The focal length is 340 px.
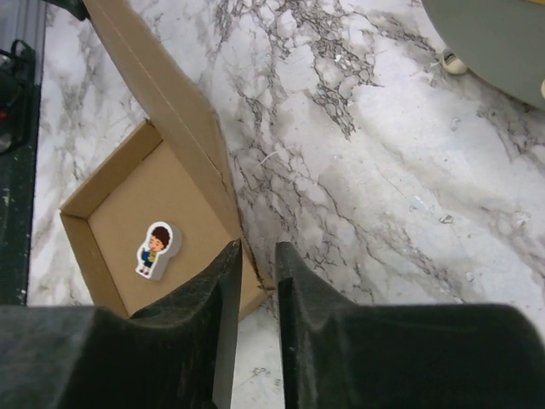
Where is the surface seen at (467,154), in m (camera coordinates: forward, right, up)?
(0.250, 0.145, 0.039)

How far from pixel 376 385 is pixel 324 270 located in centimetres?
23.3

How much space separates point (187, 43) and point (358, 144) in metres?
0.263

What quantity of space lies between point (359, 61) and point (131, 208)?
0.265 metres

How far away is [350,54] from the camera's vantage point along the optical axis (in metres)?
0.318

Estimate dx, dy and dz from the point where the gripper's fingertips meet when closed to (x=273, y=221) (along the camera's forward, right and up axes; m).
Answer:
(0.138, 0.006, 0.005)

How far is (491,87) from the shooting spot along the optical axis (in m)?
0.260

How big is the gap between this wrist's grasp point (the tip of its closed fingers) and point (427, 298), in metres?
0.143

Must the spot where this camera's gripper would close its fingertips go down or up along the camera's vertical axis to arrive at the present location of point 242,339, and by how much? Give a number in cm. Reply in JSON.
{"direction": "down", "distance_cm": 8.7}

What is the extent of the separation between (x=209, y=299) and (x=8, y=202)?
482mm

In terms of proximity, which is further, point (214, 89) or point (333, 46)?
point (214, 89)

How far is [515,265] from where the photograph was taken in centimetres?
21.6

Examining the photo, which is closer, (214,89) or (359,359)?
(359,359)

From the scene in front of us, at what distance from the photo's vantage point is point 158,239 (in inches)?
11.65

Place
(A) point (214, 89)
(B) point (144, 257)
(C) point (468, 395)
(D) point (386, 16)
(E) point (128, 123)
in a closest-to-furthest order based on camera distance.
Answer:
(C) point (468, 395)
(B) point (144, 257)
(D) point (386, 16)
(A) point (214, 89)
(E) point (128, 123)

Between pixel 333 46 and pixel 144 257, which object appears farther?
pixel 333 46

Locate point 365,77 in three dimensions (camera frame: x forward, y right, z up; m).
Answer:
(0.304, 0.083, 0.117)

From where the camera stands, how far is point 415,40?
0.980 feet

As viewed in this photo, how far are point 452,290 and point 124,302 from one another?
275mm

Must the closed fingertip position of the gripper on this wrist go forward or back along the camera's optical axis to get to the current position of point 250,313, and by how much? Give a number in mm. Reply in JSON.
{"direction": "forward", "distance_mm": 119}

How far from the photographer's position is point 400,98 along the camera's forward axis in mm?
285

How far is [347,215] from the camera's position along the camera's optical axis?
267 millimetres

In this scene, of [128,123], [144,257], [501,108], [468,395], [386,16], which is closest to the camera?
[468,395]

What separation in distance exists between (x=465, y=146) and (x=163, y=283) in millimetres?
273

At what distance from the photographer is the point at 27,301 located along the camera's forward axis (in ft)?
1.185

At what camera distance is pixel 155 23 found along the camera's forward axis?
17.82 inches

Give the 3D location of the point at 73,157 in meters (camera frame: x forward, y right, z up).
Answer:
(0.416, -0.251, 0.061)
